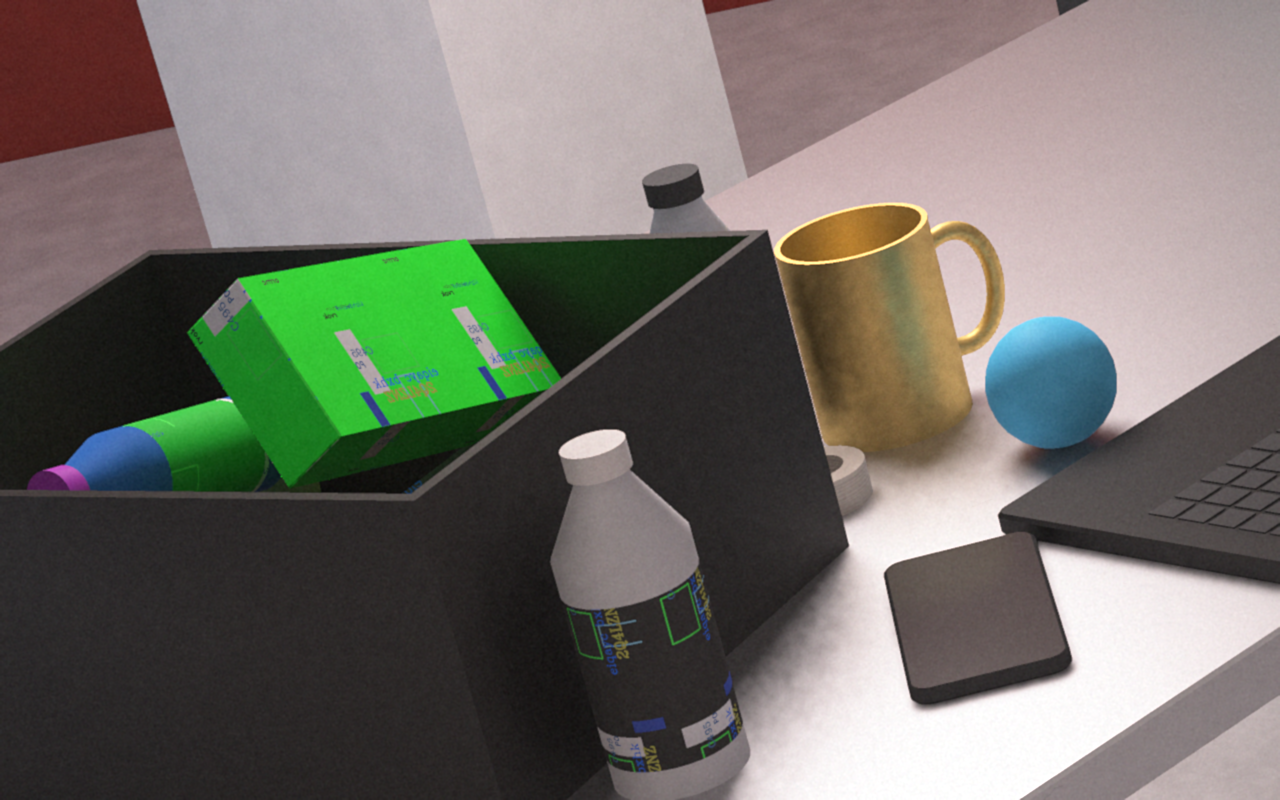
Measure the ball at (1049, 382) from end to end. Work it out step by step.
Actual size ≈ 6.5 cm
Edges: (985, 382), (1116, 382)
Size in pixels = 1116 - 985 = 131 px
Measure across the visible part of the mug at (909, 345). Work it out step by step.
Actual size ≈ 13.0 cm
Edges: (873, 204), (933, 435)
Size in pixels = sqrt((933 - 873)^2 + (435 - 204)^2) = 239 px
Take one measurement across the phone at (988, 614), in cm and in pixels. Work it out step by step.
Actual size ≈ 7.5 cm
Edges: (897, 637), (1054, 598)
Size in pixels = sqrt((1054 - 897)^2 + (637 - 598)^2) = 162 px
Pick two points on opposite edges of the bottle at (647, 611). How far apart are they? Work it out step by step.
Actual size ≈ 6.3 cm
Edges: (571, 633), (708, 595)
Size in pixels = sqrt((708 - 571)^2 + (633 - 595)^2) = 142 px
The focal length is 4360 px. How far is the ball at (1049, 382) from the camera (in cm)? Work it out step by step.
Depth = focal length * actual size / size in pixels = 4360 * 6.5 / 131 = 216.3 cm
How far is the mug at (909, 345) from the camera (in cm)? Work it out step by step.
Depth = focal length * actual size / size in pixels = 4360 * 13.0 / 239 = 237.2 cm
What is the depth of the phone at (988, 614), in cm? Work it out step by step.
Depth = focal length * actual size / size in pixels = 4360 * 7.5 / 162 = 201.9 cm
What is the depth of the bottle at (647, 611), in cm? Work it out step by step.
Depth = focal length * actual size / size in pixels = 4360 * 6.3 / 142 = 193.4 cm
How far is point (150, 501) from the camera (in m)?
1.968
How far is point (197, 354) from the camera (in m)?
2.338
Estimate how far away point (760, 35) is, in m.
5.586
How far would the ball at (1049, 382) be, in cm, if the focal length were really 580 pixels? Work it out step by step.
Depth = focal length * actual size / size in pixels = 580 * 6.5 / 131 = 28.8 cm
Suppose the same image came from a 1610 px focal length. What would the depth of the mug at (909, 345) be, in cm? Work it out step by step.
Depth = focal length * actual size / size in pixels = 1610 * 13.0 / 239 = 87.6 cm
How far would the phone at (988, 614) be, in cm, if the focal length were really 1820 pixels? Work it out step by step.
Depth = focal length * actual size / size in pixels = 1820 * 7.5 / 162 = 84.3 cm
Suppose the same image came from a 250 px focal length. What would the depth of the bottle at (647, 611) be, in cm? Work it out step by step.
Depth = focal length * actual size / size in pixels = 250 * 6.3 / 142 = 11.1 cm
